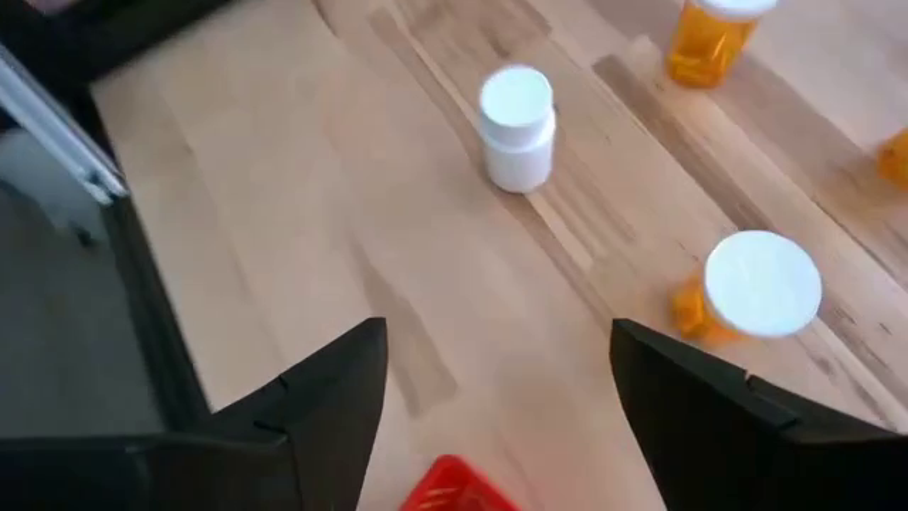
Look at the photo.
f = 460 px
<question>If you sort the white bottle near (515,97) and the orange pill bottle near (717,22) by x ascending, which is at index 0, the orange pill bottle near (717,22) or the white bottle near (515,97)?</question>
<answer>the white bottle</answer>
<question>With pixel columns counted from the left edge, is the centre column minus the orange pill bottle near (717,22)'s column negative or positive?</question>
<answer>negative</answer>
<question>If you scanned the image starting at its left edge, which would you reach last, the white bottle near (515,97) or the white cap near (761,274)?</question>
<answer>the white cap</answer>
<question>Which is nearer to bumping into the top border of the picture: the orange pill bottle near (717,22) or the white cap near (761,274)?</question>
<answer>the orange pill bottle</answer>
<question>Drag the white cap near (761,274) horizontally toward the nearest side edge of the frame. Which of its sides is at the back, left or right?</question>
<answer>left</answer>
